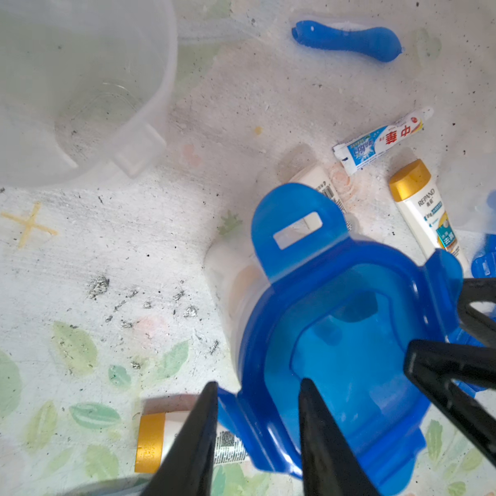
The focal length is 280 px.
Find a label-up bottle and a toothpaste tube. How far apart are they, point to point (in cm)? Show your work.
Label-up bottle: pixel (412, 184), depth ≈ 25.5 cm
Toothpaste tube: pixel (357, 152), depth ≈ 24.8 cm
Offset in the image plane ≈ 5.9 cm
Depth offset = 25.5 − 24.8 = 0.7 cm
Straight-line distance = √(offset in the image plane² + depth offset²) = √(5.9² + 0.7²) = 5.9 cm
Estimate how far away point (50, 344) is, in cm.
19.6
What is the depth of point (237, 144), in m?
0.222
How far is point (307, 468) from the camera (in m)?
0.080
